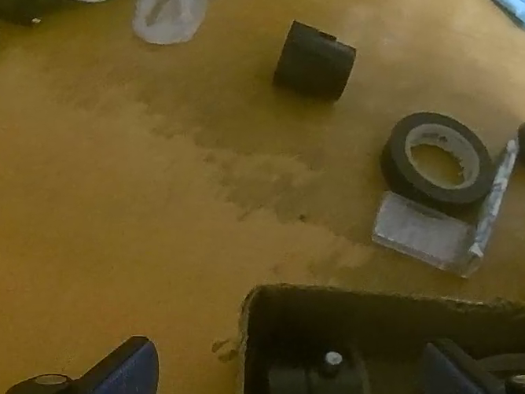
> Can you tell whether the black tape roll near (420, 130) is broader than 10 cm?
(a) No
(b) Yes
a
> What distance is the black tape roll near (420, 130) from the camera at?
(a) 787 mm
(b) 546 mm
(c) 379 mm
c
